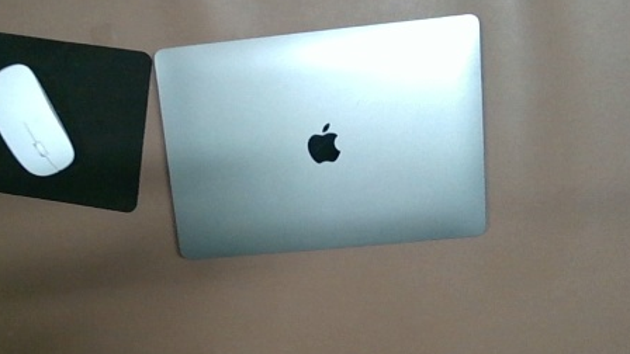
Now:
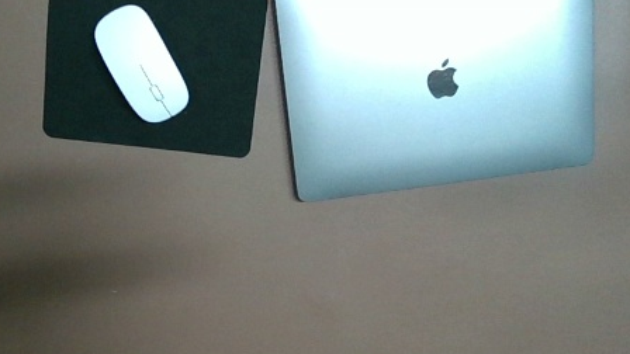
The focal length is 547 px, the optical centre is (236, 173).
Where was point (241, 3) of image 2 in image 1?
[125, 64]
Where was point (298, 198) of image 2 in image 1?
[181, 255]
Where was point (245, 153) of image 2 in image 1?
[131, 208]
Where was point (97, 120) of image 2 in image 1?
out of view
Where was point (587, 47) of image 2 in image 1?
[477, 116]
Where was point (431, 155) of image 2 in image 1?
[314, 219]
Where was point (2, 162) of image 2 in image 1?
out of view
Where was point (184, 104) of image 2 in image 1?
[70, 160]
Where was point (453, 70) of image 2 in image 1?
[334, 136]
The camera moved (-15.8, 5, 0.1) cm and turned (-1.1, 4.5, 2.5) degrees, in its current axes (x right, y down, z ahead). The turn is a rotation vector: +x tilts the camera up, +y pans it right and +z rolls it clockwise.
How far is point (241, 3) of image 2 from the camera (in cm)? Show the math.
Same point in image 1: (125, 64)
Lens distortion: small
Without the rotation = (125, 64) rotated by (1.1, -4.5, -2.5) degrees = (74, 57)
Shift in x = 74 - 241 = -167 px
Pixels from centre = 74 - 236 = -162 px
Depth = (focal length * move right - pixels from centre * move ahead) / shift = (547 * (-15.8) - (-162) * 0.1) / (-167) = (-8642.6 - (-16.2)) / (-167) = -8626.4 / (-167) = 51.7 cm
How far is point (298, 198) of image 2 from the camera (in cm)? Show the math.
Same point in image 1: (181, 255)
Lens distortion: small
Without the rotation = (181, 255) rotated by (1.1, -4.5, -2.5) degrees = (141, 248)
Shift in x = 141 - 298 = -157 px
Pixels from centre = 141 - 236 = -95 px
Depth = (focal length * move right - pixels from centre * move ahead) / shift = (547 * (-15.8) - (-95) * 0.1) / (-157) = (-8642.6 - (-9.5)) / (-157) = -8633.1 / (-157) = 55.0 cm
